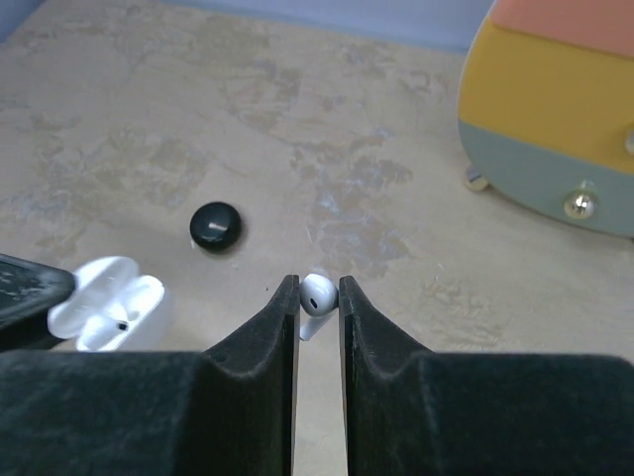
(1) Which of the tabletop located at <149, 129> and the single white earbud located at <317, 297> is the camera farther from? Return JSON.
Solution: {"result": "tabletop"}
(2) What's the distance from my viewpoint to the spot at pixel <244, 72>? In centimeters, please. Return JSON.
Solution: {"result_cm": 47.5}
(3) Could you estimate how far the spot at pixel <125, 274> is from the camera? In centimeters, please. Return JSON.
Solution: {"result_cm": 19.4}
